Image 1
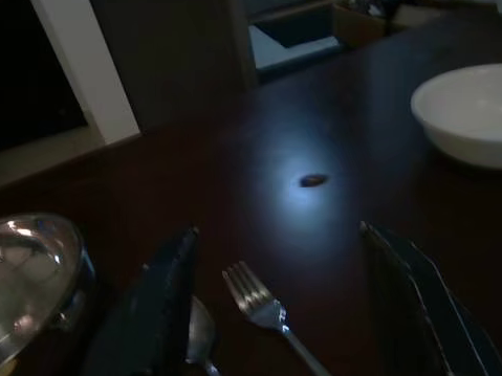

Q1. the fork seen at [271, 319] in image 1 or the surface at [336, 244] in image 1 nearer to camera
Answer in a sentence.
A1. Of the two, the fork seen at [271, 319] in image 1 and the surface at [336, 244] in image 1, the one nearest the camera is the fork seen at [271, 319] in image 1.

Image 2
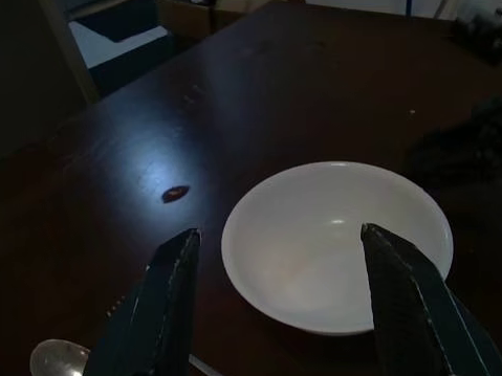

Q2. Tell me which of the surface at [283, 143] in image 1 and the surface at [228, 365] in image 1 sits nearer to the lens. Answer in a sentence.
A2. The surface at [283, 143] in image 1 and the surface at [228, 365] in image 1 differ in depth, and the closer of them is the surface at [228, 365] in image 1.

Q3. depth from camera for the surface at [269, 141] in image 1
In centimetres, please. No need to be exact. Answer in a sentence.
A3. Looking through the camera, the surface at [269, 141] in image 1 is about 52 cm away.

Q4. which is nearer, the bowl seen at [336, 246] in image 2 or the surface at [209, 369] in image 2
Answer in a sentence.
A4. The nearer to the camera, of the bowl seen at [336, 246] in image 2 and the surface at [209, 369] in image 2, is the surface at [209, 369] in image 2.

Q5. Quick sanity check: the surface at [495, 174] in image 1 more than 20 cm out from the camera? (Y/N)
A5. Y.

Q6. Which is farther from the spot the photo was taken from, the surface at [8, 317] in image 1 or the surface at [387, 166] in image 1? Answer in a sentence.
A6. When the surface at [8, 317] in image 1 and the surface at [387, 166] in image 1 are compared by camera distance, the farther is the surface at [387, 166] in image 1.

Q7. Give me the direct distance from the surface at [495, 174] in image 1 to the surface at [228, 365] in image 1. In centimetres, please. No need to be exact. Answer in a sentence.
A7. The surface at [495, 174] in image 1 and the surface at [228, 365] in image 1 are 28 cm apart.

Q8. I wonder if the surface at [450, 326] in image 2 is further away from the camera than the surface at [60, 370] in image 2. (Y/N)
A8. N.

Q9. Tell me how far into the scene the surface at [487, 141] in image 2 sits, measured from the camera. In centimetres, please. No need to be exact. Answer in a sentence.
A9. The estimated depth of the surface at [487, 141] in image 2 from the camera is 33 cm.

